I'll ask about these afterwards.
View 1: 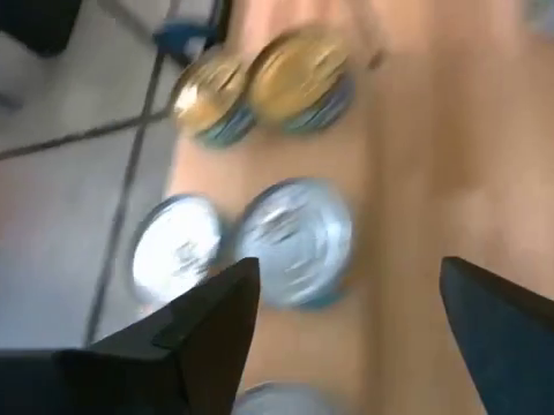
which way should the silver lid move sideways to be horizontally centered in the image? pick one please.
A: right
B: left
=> A
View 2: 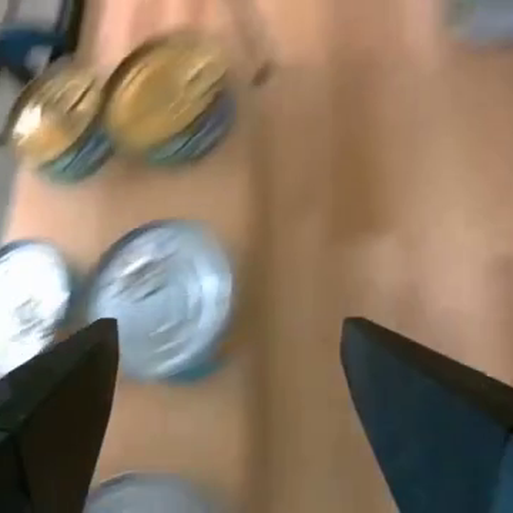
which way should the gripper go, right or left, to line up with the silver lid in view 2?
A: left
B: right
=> A
